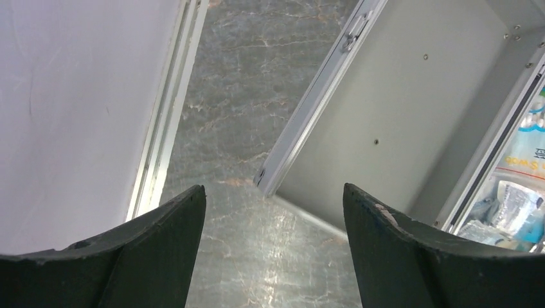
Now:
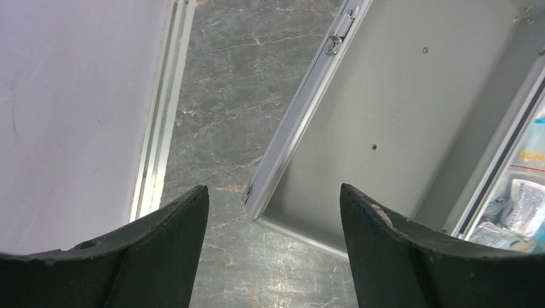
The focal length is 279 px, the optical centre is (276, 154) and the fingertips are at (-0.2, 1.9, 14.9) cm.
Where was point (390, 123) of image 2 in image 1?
[391, 121]
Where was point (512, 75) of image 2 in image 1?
[501, 85]
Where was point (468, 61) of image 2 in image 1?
[463, 70]
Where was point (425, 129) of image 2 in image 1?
[422, 129]
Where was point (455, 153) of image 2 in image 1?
[448, 154]
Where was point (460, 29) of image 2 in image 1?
[457, 40]
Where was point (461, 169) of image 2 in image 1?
[452, 168]
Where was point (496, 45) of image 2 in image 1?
[488, 58]
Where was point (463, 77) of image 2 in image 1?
[458, 85]
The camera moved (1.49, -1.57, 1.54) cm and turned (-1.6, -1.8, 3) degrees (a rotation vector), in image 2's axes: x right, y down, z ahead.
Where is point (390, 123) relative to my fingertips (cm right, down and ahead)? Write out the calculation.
Match in image 1: (391, 121)
Lens distortion: small
Corrected for the turn = (391, 121) rotated by (1.6, 1.8, -3) degrees = (400, 106)
Disparity in y = 106 - 123 = -17 px
Pixels from centre = 106 - 154 = -48 px
Depth = (focal length × move down - pixels from centre × move ahead) / disparity = (279 × (-1.57) - (-48) × 1.54) / (-17) = (-438.03 - (-73.92)) / (-17) = -364.11 / (-17) = 21.4 cm
Right of the camera = (x - centre x) × depth / focal length = (390 - 276) × 21.4 / 279 = 8.7 cm
Down from the camera = (y - centre y) × depth / focal length = (123 - 154) × 21.4 / 279 = -2.4 cm
Offset = (right, down, depth) - fingertips = (8.7, -2.4, 21.4) - (-0.2, 1.9, 14.9) = (8.9, -4.3, 6.5) cm
Between the fingers? no
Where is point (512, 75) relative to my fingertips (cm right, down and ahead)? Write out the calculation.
Match in image 1: (501, 85)
Lens distortion: small
Corrected for the turn = (501, 85) rotated by (1.6, 1.8, -3) degrees = (513, 62)
Disparity in y = 62 - 75 = -13 px
Pixels from centre = 62 - 154 = -92 px
Depth = (focal length × move down - pixels from centre × move ahead) / disparity = (279 × (-1.57) - (-92) × 1.54) / (-13) = (-438.03 - (-141.68)) / (-13) = -296.35 / (-13) = 22.8 cm
Right of the camera ≈ 19.5 cm
Down from the camera ≈ -6.6 cm
Offset = (right, down, depth) - fingertips = (19.5, -6.6, 22.8) - (-0.2, 1.9, 14.9) = (19.7, -8.5, 7.9) cm
Between the fingers? no
